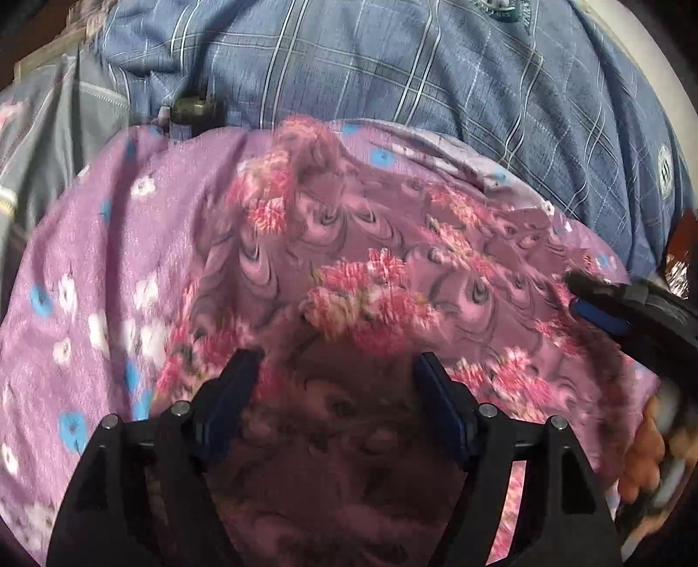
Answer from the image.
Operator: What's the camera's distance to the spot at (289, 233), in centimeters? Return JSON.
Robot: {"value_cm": 12.7}
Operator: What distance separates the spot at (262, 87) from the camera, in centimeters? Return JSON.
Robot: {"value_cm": 22.3}
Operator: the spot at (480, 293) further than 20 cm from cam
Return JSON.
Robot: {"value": false}
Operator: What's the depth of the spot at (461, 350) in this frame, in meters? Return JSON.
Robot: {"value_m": 0.119}
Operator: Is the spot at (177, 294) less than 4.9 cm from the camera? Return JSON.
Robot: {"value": false}
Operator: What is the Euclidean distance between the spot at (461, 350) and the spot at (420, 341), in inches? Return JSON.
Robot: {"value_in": 0.9}
